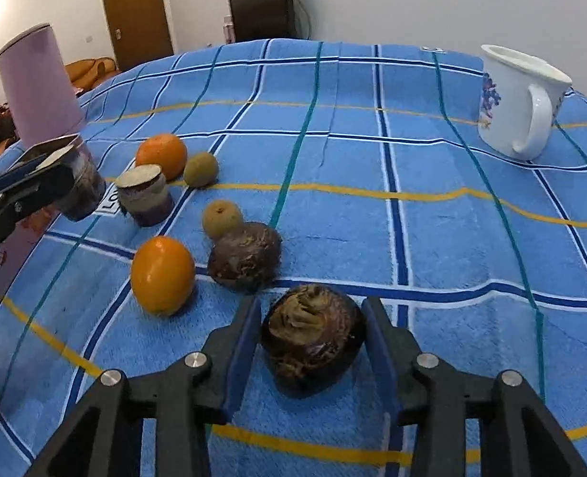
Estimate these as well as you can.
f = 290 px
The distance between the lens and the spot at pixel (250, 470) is 9.0 centimeters.
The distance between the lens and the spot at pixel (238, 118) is 29.8 centimeters.
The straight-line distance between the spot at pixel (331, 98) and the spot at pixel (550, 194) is 26.3 centimeters.
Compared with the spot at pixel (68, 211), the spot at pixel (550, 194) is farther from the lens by 4.4 centimeters.
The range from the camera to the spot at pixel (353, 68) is 31.4 centimeters.
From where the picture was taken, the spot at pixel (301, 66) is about 33.3 centimeters away.
